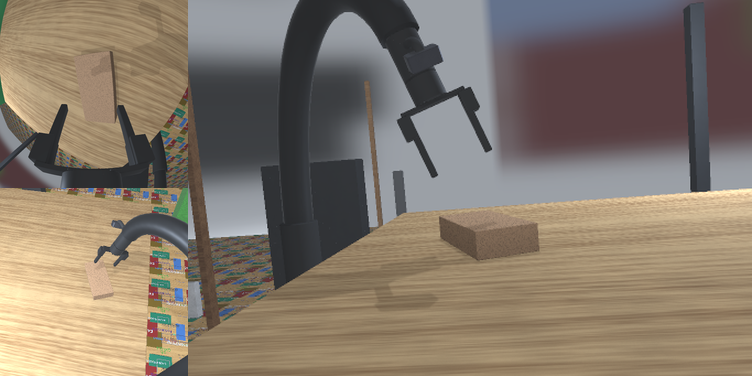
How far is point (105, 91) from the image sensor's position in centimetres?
25.5

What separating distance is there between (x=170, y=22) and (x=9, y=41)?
0.81m

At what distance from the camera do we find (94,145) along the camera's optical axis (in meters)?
0.42

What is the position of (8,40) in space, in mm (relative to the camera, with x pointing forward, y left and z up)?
(399, 565, 352)

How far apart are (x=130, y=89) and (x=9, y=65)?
737mm

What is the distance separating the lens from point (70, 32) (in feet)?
0.87

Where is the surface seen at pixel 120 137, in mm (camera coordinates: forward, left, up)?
(346, -106, -172)

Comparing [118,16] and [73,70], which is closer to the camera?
[118,16]

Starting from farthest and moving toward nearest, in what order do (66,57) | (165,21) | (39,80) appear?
(39,80), (66,57), (165,21)

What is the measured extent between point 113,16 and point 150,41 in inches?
4.73

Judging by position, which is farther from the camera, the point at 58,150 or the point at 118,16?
the point at 58,150

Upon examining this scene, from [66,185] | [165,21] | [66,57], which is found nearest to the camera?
[66,185]

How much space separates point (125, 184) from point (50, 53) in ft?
5.15

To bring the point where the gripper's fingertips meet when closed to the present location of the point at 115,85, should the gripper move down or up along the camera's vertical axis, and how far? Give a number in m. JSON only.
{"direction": "up", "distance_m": 0.049}

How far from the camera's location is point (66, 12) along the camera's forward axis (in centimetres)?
24.1

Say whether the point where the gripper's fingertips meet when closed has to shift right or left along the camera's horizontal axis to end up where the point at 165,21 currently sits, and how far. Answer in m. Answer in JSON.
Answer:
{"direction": "right", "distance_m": 0.196}

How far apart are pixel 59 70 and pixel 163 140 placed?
1380 mm

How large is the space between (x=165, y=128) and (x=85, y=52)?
3.903ft

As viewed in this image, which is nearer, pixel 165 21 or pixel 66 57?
pixel 165 21

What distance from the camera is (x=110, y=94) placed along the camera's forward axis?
25.2 cm

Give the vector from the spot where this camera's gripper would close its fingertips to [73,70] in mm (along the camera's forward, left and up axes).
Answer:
(142, 64, 104)

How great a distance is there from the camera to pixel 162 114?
0.842ft

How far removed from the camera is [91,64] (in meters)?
0.24

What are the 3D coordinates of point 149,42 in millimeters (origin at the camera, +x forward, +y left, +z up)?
(203, -145, 137)

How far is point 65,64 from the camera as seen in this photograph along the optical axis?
1.037ft

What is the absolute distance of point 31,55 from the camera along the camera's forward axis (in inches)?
14.20

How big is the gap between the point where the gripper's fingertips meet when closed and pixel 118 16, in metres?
0.25
